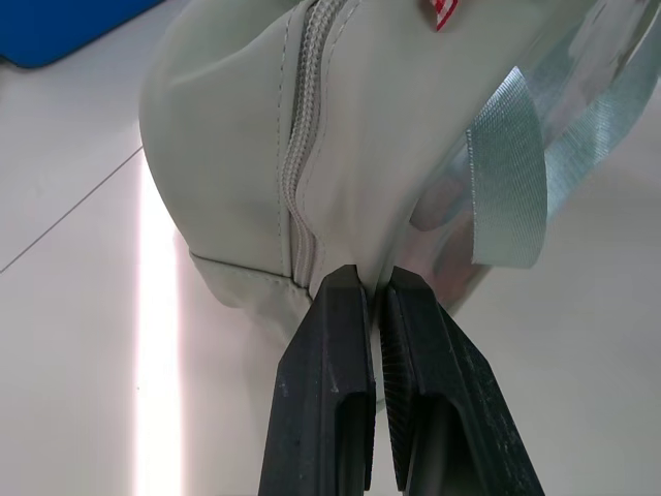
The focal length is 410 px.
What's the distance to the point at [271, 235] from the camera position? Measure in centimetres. 12.4 cm
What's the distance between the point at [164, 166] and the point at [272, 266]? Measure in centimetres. 4.5 cm
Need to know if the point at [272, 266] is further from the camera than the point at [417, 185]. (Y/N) Y
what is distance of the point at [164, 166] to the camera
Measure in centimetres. 12.2 cm
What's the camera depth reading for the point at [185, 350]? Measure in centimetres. 22.1 cm
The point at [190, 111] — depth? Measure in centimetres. 10.9 cm
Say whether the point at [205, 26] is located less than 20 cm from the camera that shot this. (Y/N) Y
